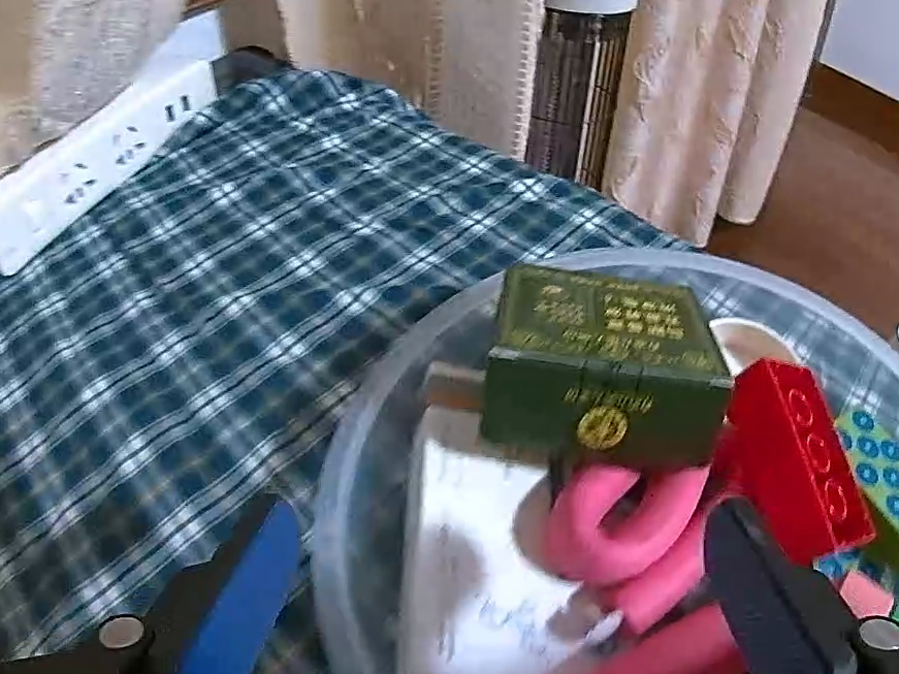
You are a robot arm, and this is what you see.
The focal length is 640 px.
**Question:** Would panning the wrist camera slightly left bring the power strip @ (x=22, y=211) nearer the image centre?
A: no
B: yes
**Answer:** B: yes

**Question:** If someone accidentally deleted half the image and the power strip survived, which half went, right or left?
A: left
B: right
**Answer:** B: right

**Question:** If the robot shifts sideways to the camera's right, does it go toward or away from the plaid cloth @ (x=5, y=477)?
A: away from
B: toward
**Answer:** A: away from

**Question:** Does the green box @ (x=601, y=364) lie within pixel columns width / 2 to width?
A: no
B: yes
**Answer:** B: yes

